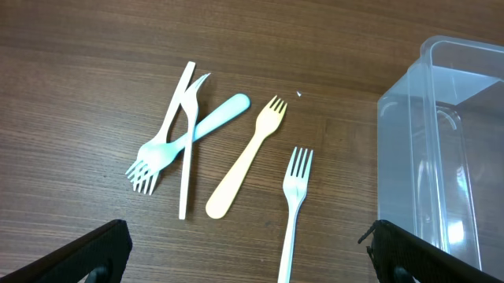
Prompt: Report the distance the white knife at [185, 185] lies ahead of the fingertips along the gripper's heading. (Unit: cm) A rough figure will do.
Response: 15 cm in the pointing direction.

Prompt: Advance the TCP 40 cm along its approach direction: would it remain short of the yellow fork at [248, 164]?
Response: No

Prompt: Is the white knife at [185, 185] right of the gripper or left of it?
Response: Left!

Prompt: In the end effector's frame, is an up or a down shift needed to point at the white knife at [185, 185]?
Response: Go down.

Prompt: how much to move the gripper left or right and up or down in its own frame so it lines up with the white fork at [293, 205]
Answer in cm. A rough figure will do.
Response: It's 4 cm right and 11 cm down in the gripper's frame.

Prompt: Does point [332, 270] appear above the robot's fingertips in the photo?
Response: No.

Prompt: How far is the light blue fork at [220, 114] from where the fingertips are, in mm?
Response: 212 mm away.

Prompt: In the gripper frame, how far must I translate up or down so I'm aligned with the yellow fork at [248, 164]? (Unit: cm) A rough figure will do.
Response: You'd move 7 cm down.

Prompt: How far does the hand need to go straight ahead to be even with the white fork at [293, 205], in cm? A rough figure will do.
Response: Around 14 cm forward.

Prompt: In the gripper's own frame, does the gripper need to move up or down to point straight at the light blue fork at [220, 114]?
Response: You'd move down.

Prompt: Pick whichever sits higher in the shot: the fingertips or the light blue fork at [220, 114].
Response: The light blue fork at [220, 114] is higher in the shot.

